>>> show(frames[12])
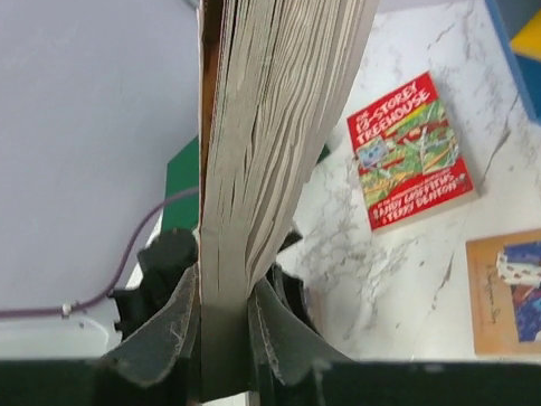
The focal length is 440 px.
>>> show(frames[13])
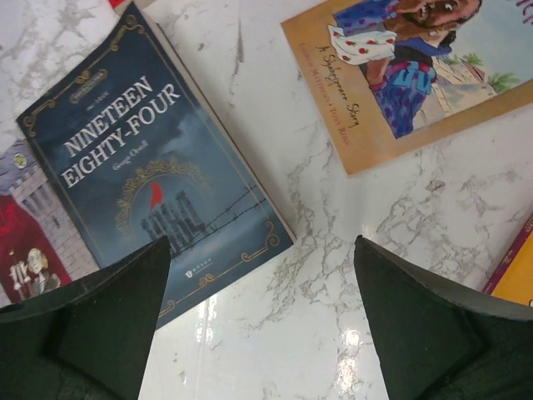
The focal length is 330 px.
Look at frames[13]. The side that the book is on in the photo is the left.
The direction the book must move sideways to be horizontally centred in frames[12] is left.
